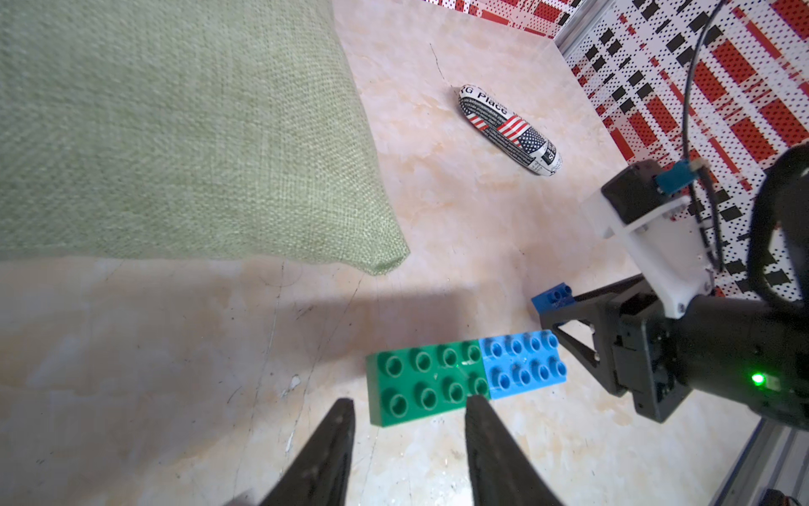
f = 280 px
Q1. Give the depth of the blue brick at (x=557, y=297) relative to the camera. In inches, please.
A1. About 10.8 inches.

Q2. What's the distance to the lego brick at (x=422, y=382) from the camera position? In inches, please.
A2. I'd estimate 5.6 inches.

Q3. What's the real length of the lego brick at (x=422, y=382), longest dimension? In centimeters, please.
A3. 6.5 centimeters end to end.

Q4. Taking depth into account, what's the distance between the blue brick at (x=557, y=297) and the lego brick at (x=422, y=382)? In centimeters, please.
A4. Best guess: 19.0 centimeters.

